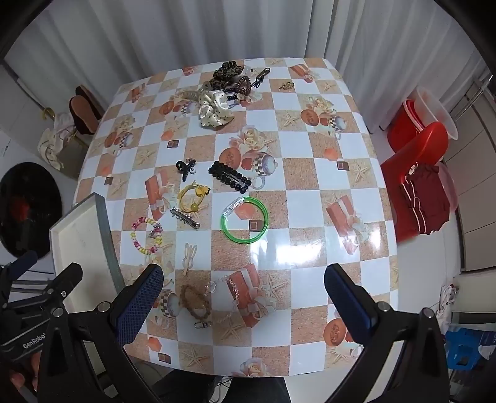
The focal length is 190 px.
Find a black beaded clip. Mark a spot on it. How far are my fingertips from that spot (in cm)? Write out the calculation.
Where the fingertips would meet: pixel (244, 264), depth: about 12.9 cm
Black beaded clip: pixel (228, 175), depth: about 33.7 cm
Ahead = object depth - fingertip depth = 33.7 - 12.9 = 20.8 cm
Right of the fingertips: about -2.8 cm
Down from the fingertips: about -10.1 cm
Distance = sqrt(ahead^2 + right^2 + down^2) = sqrt(20.8^2 + (-2.8)^2 + (-10.1)^2) = 23.3 cm
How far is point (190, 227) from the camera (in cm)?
32.2
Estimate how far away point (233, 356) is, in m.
0.252
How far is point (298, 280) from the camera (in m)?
0.284
